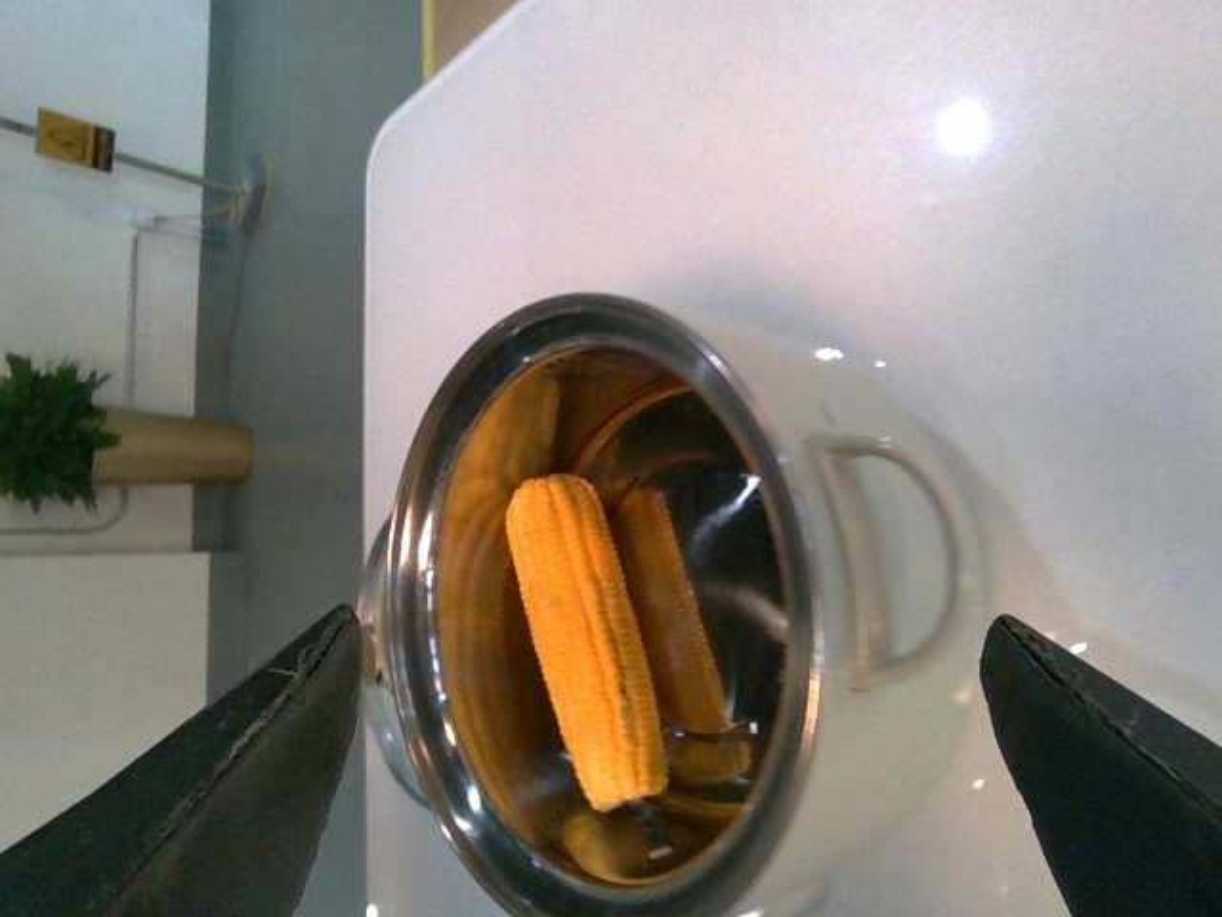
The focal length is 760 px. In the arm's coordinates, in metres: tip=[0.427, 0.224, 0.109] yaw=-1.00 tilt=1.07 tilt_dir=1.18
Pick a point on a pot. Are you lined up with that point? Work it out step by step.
Pot: pixel (821, 511)
Going straight down, the gripper lands at: (1144, 673)
Offset right in the picture ≈ -0.043 m
Offset up in the picture ≈ 0.042 m
Picture right, in the arm's axes = (cos(yaw), sin(yaw)) = (cos(-1.00), sin(-1.00)) = (0.540, -0.841)
Picture up, in the arm's axes = (-sin(yaw), cos(yaw)) = (0.841, 0.540)
Move = offset right × picture right + offset up × picture up = -0.043 × (0.540, -0.841) + 0.042 × (0.841, 0.540) = (0.012, 0.059) m
New position = tip + move = (0.427, 0.224) + (0.012, 0.059) = (0.439, 0.283) m
Length of the move = √(0.012² + 0.059²) = 0.060 m
Lined up (within 0.02 m)? 0.060 ≥ 0.02, so no
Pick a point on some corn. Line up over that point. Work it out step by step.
Corn: pixel (566, 562)
Going straight down, the gripper lands at: (1144, 673)
Offset right in the picture ≈ -0.187 m
Offset up in the picture ≈ 0.046 m
Picture right, in the arm's axes = (cos(yaw), sin(yaw)) = (cos(-1.00), sin(-1.00)) = (0.540, -0.841)
Picture up, in the arm's axes = (-sin(yaw), cos(yaw)) = (0.841, 0.540)
Move = offset right × picture right + offset up × picture up = -0.187 × (0.540, -0.841) + 0.046 × (0.841, 0.540) = (-0.062, 0.182) m
New position = tip + move = (0.427, 0.224) + (-0.062, 0.182) = (0.365, 0.406) m
Length of the move = √((-0.062)² + 0.182²) = 0.192 m
Already lined up (within 0.02 m)? 0.192 ≥ 0.02, so no
